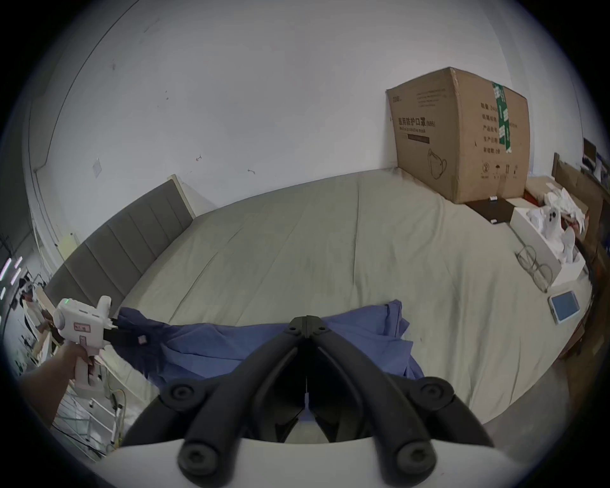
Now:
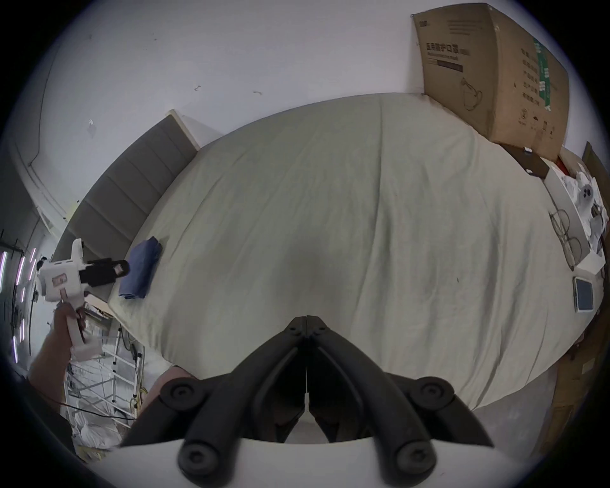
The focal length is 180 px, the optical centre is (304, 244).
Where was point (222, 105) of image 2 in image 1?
[219, 179]
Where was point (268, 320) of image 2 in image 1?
hidden
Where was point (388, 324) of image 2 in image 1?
hidden
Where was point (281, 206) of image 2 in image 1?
[271, 288]
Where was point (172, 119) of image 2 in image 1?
[172, 184]
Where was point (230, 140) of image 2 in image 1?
[224, 214]
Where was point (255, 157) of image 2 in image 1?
[248, 237]
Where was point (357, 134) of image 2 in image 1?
[336, 219]
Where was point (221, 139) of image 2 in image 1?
[216, 211]
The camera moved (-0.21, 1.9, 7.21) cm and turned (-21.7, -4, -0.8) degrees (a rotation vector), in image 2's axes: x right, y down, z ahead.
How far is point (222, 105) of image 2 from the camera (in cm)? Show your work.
In image 1: (219, 179)
Lens distortion: too large to triangulate
Depth by eye ~ 81.5 cm
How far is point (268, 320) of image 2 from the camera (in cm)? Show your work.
In image 1: hidden, so can't triangulate
Depth by eye ~ 23.8 cm
